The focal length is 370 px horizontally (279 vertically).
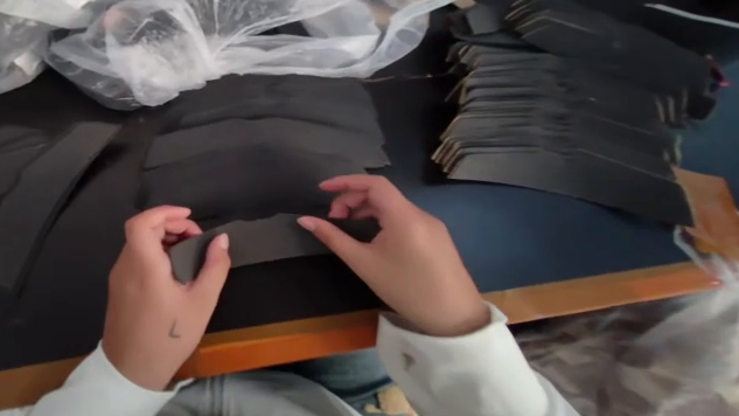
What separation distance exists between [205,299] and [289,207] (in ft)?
0.419

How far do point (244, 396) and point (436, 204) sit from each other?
27.3 cm

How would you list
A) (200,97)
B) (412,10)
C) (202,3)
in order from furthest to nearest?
1. (412,10)
2. (200,97)
3. (202,3)

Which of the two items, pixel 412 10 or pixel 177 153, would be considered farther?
pixel 412 10

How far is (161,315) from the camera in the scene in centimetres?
21.2

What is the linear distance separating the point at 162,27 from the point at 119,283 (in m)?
0.246

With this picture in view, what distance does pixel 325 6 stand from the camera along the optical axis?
29.8 cm

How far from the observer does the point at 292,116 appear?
342 millimetres

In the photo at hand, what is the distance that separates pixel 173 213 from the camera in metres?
0.233

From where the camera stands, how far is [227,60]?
0.309 meters

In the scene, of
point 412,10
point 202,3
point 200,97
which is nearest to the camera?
point 202,3

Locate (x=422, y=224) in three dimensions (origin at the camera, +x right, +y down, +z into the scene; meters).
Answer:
(0.029, 0.012, 0.281)

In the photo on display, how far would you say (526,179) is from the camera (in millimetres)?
424

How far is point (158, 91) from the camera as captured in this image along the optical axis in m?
0.261

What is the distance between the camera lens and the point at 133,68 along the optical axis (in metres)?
0.232

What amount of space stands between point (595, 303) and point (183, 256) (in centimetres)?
34.8

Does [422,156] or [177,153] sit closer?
[177,153]

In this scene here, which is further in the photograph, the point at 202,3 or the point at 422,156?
the point at 422,156

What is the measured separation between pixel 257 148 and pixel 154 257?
6.29 inches

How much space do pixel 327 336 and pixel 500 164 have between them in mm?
247

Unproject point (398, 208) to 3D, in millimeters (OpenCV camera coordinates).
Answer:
(16, 0, 282)

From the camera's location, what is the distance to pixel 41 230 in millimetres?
244

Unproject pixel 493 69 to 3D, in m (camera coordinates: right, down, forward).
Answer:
(0.121, -0.189, 0.440)
